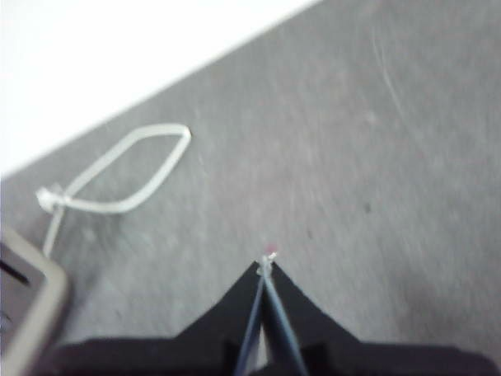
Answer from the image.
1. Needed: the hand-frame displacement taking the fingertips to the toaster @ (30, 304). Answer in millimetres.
Left by 216 mm, down by 139 mm, forward by 163 mm.
